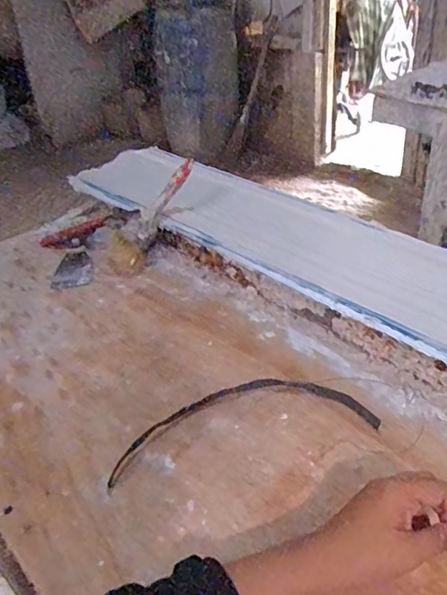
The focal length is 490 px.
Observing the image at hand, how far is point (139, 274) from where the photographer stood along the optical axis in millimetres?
752

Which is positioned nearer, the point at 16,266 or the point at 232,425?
the point at 232,425

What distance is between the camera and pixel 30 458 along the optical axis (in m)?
0.503

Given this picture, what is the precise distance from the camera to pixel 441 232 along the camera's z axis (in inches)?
58.70

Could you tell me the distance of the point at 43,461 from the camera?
496 mm

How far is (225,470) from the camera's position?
0.476 metres

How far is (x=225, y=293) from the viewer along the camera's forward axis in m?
0.703

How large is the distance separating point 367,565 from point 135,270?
520 mm

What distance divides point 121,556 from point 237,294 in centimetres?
36.7

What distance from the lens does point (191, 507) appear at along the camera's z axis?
0.449 meters

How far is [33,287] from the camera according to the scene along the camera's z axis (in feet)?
2.437

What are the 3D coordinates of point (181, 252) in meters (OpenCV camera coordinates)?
(-0.065, -0.071, 0.765)

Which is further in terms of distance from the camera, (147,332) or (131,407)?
(147,332)

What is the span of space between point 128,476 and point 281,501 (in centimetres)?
14.5

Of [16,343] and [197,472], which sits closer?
[197,472]

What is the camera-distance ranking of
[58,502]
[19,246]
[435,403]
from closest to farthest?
1. [58,502]
2. [435,403]
3. [19,246]

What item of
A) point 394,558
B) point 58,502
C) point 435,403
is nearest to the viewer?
point 394,558

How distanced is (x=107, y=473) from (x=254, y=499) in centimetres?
14.2

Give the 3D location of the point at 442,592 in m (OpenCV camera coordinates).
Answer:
(0.169, 0.227, 0.378)

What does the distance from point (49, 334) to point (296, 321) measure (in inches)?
12.65

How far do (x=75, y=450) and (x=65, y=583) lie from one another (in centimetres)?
12.1

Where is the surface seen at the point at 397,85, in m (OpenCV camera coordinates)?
(0.515, -0.626, 1.392)

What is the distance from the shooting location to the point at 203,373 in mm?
582
